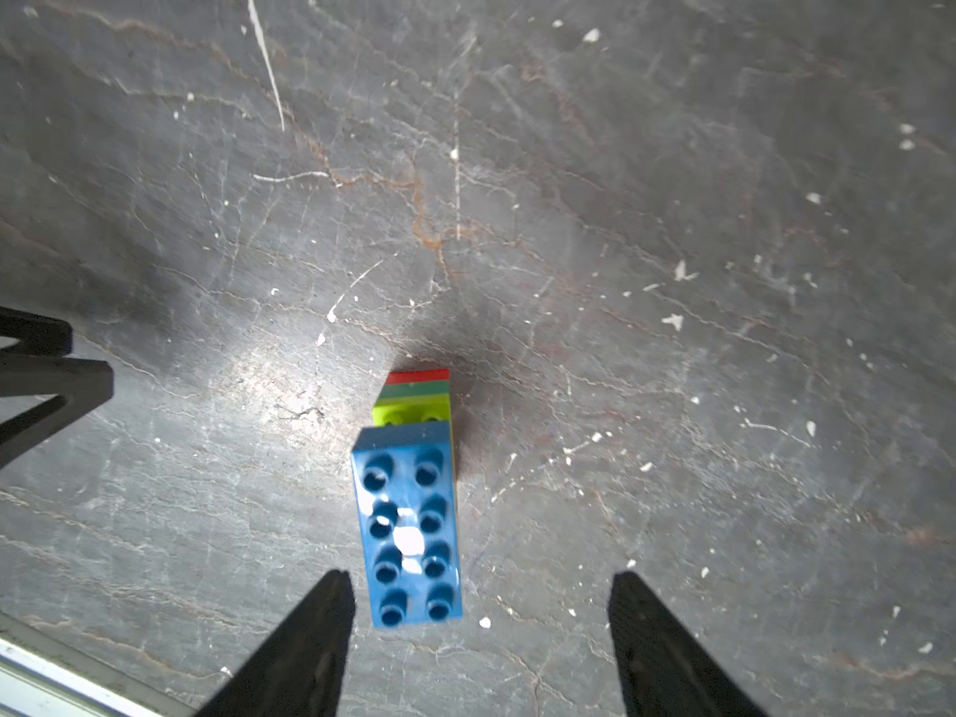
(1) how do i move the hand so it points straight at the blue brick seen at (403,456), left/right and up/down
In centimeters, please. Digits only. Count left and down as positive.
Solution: (+2.9, -0.4)
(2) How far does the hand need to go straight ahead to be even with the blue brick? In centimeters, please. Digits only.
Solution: 4.0
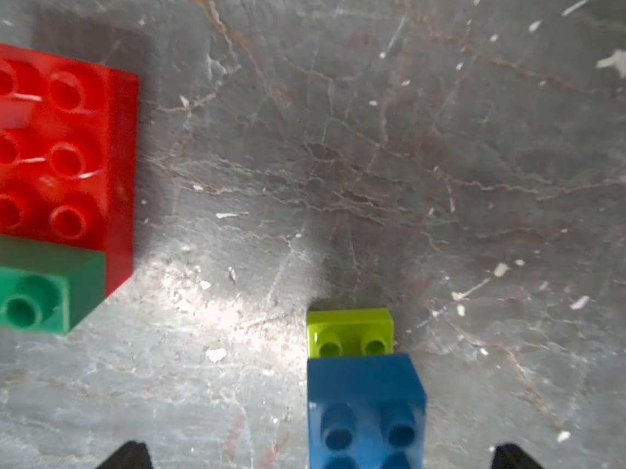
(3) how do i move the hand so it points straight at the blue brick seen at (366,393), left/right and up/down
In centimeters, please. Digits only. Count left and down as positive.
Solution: (-0.9, -1.2)
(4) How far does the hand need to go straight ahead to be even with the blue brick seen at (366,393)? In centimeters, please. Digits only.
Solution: 0.9
